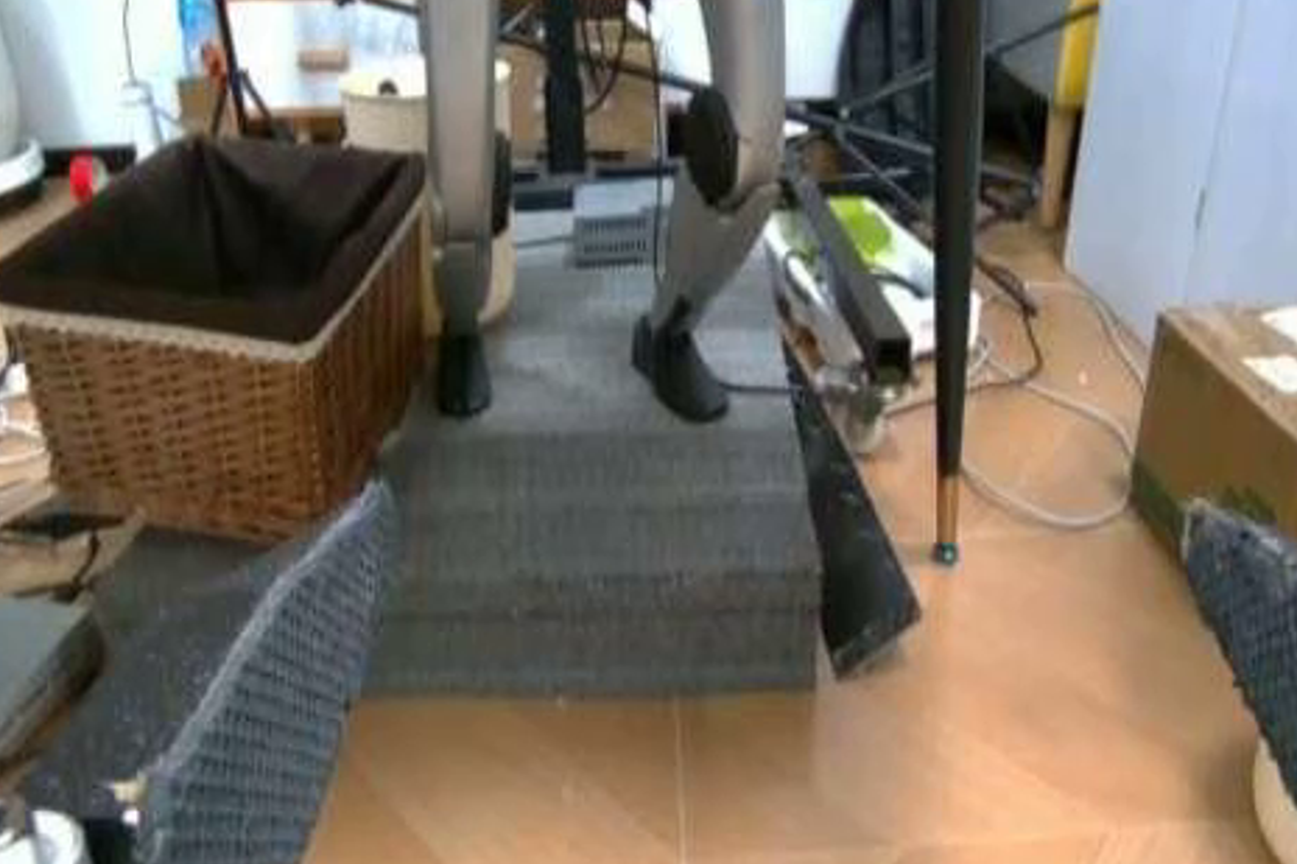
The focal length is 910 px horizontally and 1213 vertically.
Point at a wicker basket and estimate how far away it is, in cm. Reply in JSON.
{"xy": [213, 345], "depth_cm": 93.2}
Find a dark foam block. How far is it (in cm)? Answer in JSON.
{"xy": [599, 524], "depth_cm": 106.3}
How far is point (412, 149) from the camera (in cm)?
135.2
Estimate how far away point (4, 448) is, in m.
1.479
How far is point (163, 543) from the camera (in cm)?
105.2
